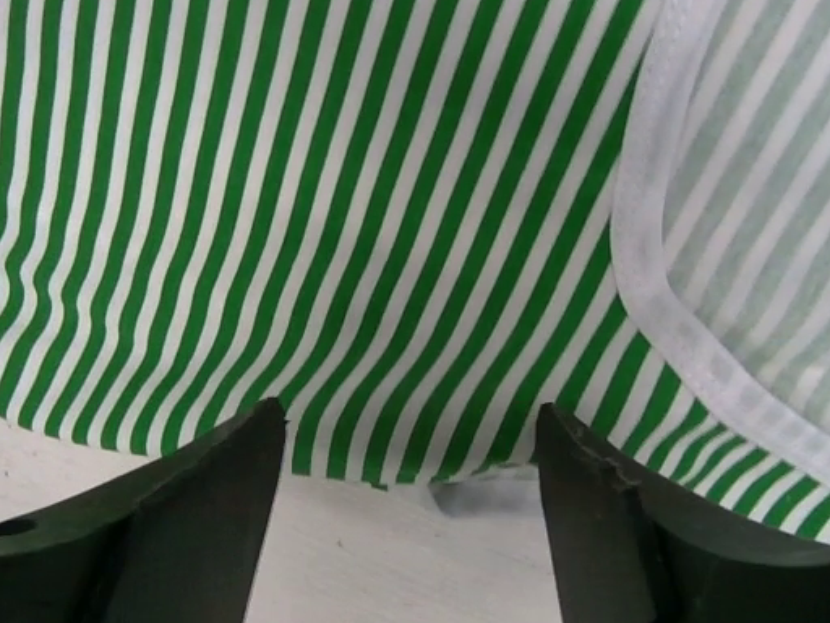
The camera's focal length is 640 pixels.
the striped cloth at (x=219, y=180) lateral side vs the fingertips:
Left.
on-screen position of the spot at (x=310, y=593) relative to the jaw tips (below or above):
Below.
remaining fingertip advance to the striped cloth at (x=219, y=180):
6.1 cm.
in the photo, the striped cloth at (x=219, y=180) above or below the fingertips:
Above.
